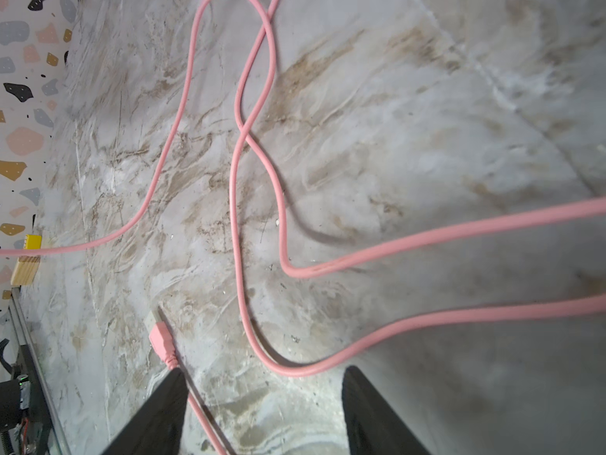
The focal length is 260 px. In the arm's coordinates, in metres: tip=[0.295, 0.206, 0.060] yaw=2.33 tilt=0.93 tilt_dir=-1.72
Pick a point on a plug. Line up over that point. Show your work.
Plug: at (161, 343)
Going straight down, the gripper lands at: (318, 357)
Gap right in the image ≈ -0.126 m
Gap up in the image ≈ -0.005 m (measured parallel to the ground, though from here the point appears above the landing spot)
Image right, in the arm's axes = (cos(yaw), sin(yaw)) = (cos(2.33), sin(2.33)) = (-0.688, 0.725)
Image up, in the arm's axes = (-sin(yaw), cos(yaw)) = (-0.725, -0.688)
Move = gap right × image right + gap up × image up = -0.126 × (-0.688, 0.725) + (-0.005) × (-0.725, -0.688) = (0.090, -0.088) m
Goal = tip + move = (0.295, 0.206) + (0.090, -0.088) = (0.385, 0.118) m
Distance to move = √(0.090² + (-0.088)²) = 0.126 m
Lined up already (within 0.02 m)? 0.126 ≥ 0.02, so no
